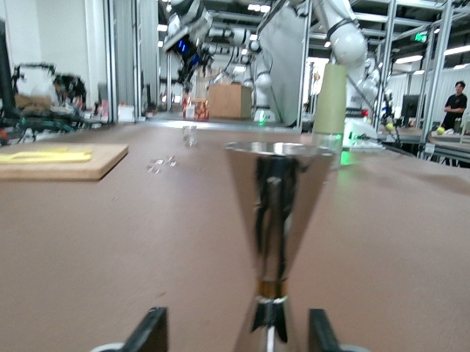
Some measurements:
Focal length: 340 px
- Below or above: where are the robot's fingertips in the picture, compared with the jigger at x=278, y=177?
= below
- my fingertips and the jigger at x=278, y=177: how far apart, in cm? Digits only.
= 8.0
